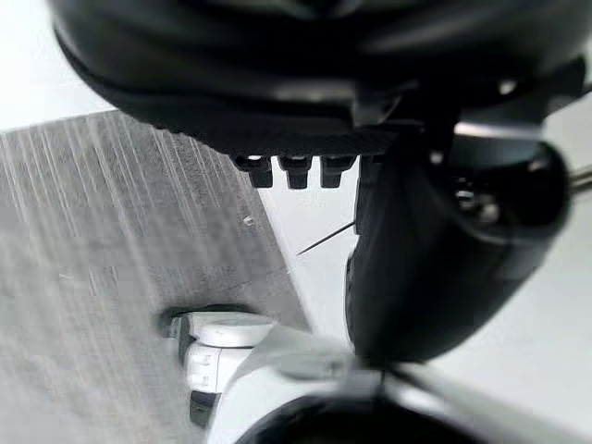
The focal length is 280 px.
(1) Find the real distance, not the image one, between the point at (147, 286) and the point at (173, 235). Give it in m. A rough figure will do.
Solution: Around 0.11 m.
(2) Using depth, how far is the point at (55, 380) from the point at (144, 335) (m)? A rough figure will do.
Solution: Around 0.16 m.
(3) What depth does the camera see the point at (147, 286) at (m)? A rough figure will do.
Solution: Around 0.55 m.
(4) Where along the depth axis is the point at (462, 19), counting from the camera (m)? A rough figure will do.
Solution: Around 0.04 m.
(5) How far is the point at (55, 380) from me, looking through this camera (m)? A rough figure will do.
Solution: Around 0.49 m.
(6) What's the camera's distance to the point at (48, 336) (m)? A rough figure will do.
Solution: Around 0.49 m.
